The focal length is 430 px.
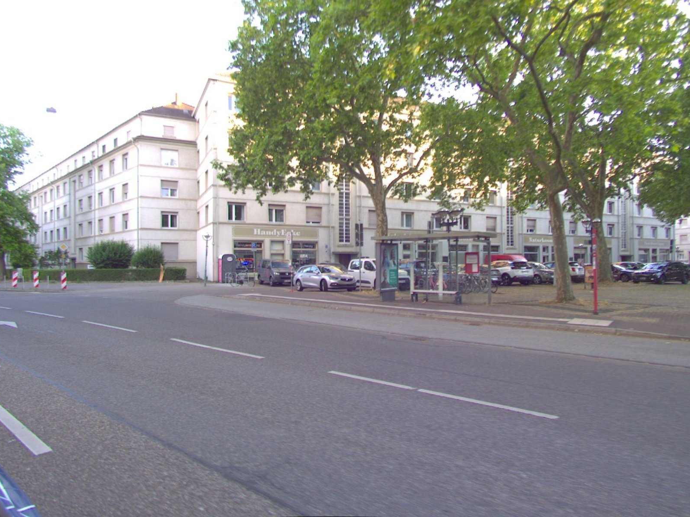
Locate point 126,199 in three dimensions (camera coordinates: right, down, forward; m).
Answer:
(-22.57, -5.95, 43.72)

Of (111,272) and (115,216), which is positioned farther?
(115,216)

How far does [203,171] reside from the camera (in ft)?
129

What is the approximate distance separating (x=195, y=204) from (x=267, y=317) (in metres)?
33.1

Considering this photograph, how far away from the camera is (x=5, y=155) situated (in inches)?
1777

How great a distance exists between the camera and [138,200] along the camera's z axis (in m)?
40.8

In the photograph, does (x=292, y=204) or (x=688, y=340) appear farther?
(x=292, y=204)

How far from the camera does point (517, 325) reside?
38.4ft

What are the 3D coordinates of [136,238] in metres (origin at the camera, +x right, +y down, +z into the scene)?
(-20.30, -1.86, 41.21)

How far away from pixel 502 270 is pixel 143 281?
2692cm

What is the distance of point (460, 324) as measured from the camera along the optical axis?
12.1m

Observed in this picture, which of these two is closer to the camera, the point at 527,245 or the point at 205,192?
the point at 205,192

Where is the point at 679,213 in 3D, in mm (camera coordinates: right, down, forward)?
(32736, -4338, 43205)

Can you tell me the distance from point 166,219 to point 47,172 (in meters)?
33.8

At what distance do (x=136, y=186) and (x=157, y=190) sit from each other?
2.06 metres

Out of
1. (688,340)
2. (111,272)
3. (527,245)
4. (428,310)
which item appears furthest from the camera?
(527,245)

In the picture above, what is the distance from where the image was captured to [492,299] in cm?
1769

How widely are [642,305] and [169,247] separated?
38705mm

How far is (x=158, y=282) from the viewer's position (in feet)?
111

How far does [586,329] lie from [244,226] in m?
29.6

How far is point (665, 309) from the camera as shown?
43.7ft

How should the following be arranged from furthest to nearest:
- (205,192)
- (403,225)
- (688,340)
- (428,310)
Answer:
1. (403,225)
2. (205,192)
3. (428,310)
4. (688,340)

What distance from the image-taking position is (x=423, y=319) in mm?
13120
